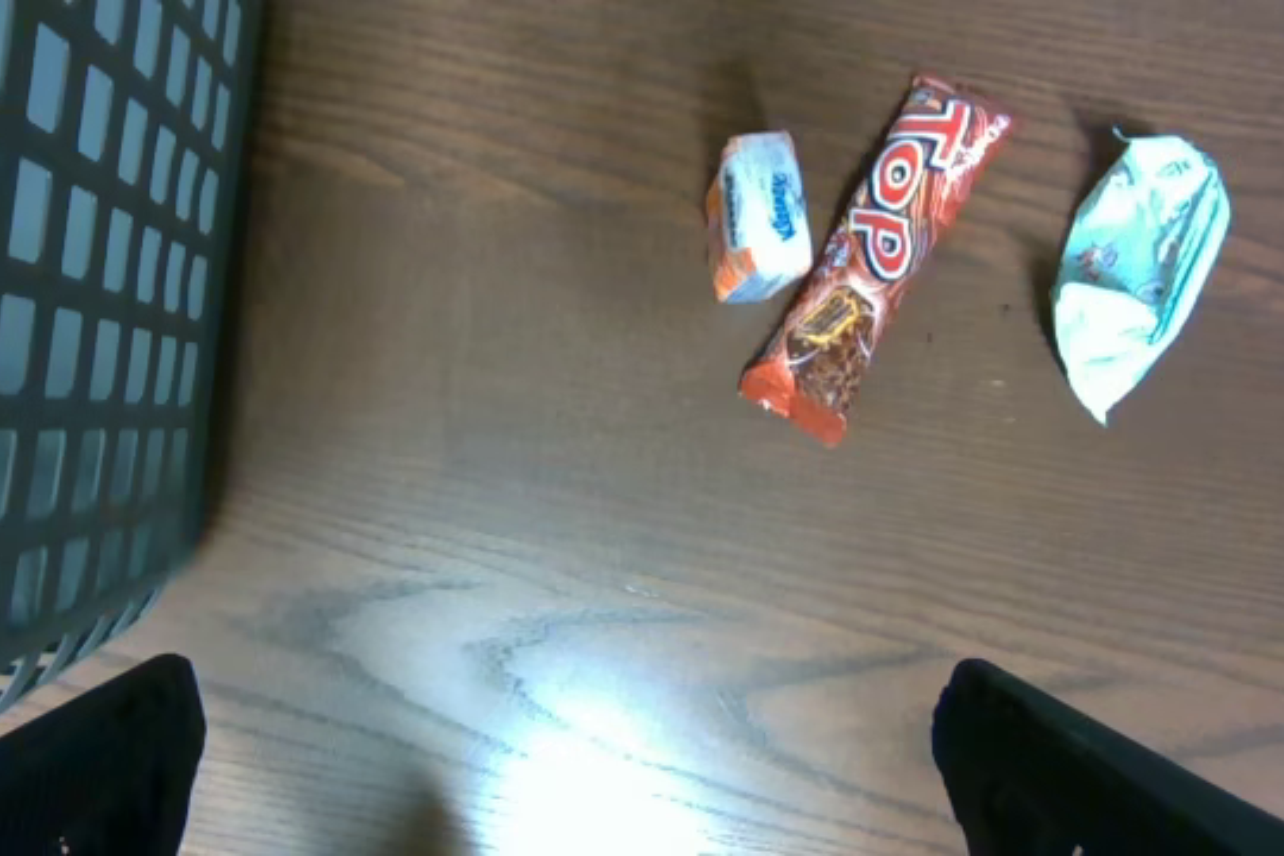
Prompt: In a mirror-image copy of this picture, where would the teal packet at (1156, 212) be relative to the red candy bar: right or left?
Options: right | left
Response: left

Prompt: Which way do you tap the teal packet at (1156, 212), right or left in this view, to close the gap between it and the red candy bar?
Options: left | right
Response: left

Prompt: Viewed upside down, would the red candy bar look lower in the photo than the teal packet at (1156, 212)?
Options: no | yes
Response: no

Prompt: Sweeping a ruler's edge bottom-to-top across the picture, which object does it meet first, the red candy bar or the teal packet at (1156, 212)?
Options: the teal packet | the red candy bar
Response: the red candy bar

